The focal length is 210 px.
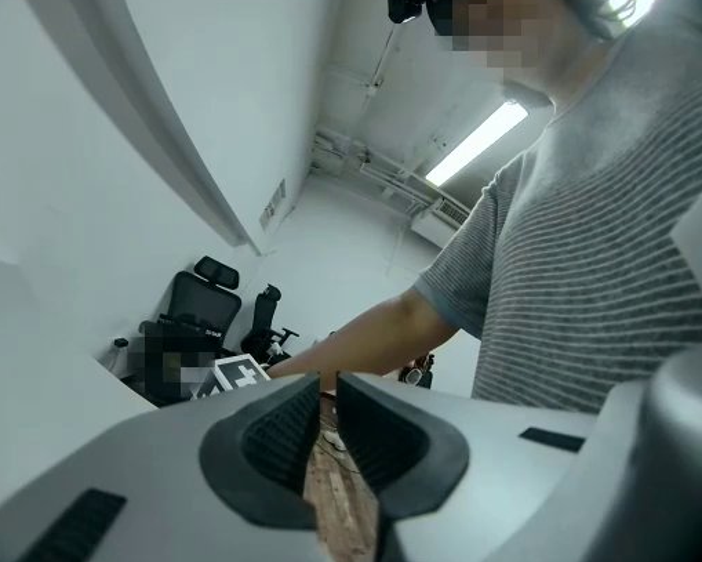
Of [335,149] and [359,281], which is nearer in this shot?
[335,149]

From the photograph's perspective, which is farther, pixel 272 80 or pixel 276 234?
pixel 276 234

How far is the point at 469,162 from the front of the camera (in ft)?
5.667

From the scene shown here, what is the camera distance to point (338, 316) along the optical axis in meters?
3.150

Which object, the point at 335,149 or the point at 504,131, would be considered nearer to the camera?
the point at 504,131

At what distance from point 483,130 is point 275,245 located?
286.7 cm

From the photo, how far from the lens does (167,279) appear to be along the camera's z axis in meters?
1.118

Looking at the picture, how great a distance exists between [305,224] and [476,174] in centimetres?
254.5

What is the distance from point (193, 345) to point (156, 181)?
965mm

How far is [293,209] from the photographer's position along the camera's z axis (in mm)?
3104

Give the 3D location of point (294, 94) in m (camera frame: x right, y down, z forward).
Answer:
(-0.413, -1.466, 1.245)

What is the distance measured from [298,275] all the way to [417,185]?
88.70 inches

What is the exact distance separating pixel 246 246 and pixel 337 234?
145.6 cm

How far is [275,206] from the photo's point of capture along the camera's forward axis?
2.356 m

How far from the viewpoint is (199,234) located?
1295 mm

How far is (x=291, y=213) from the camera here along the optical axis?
3.084 m

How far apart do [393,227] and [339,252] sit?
42.41 inches

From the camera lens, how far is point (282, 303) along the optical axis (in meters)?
2.931

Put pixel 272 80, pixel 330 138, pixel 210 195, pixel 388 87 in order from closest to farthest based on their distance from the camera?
pixel 272 80 < pixel 210 195 < pixel 388 87 < pixel 330 138

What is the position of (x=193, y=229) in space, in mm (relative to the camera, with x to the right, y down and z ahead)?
(-1103, -352, 1204)

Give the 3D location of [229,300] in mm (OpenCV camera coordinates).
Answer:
(-951, 164, 1481)

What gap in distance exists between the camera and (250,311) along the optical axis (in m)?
2.783

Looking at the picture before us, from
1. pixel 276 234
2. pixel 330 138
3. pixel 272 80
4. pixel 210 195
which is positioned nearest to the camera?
pixel 272 80
